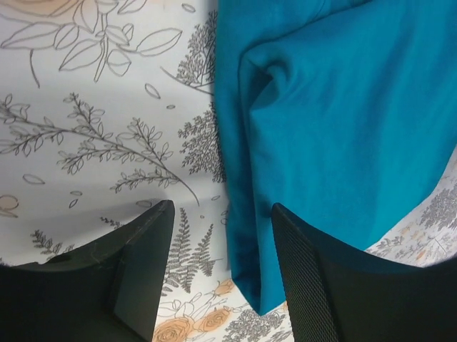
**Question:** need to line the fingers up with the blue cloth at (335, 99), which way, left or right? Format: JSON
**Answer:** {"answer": "right"}

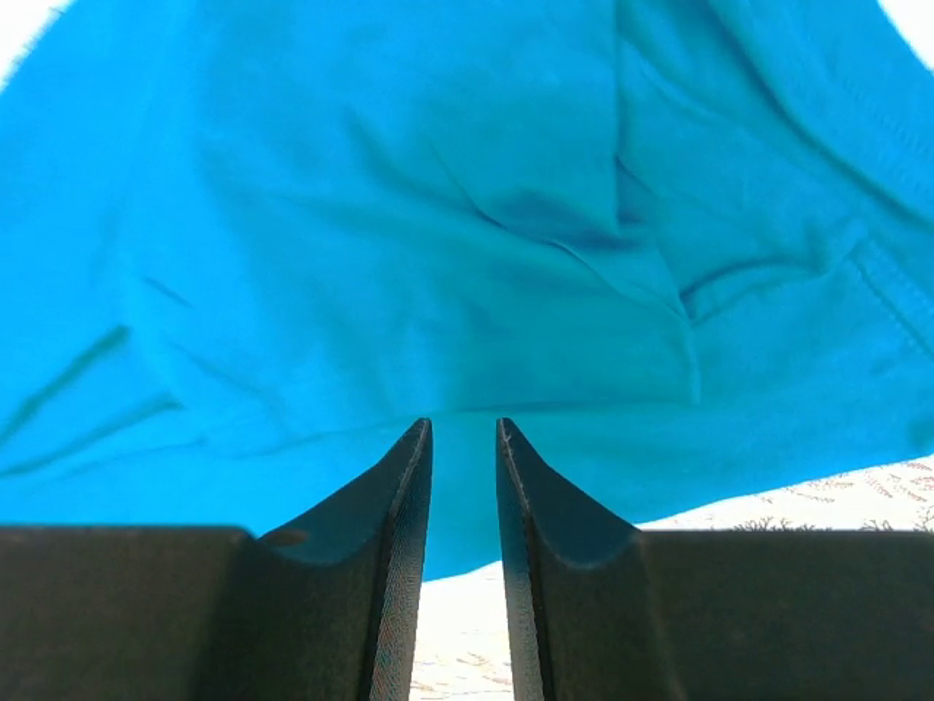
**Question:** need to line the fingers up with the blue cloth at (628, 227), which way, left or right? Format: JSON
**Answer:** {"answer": "right"}

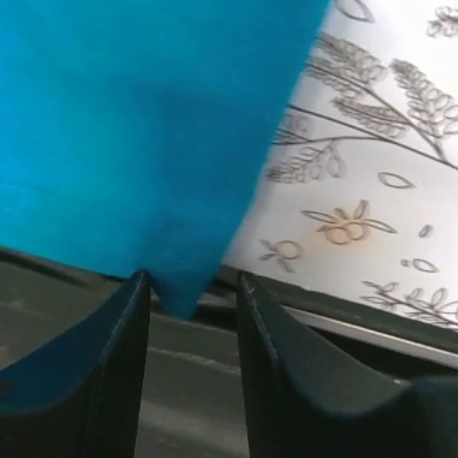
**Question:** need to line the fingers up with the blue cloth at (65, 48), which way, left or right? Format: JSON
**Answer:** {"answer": "left"}

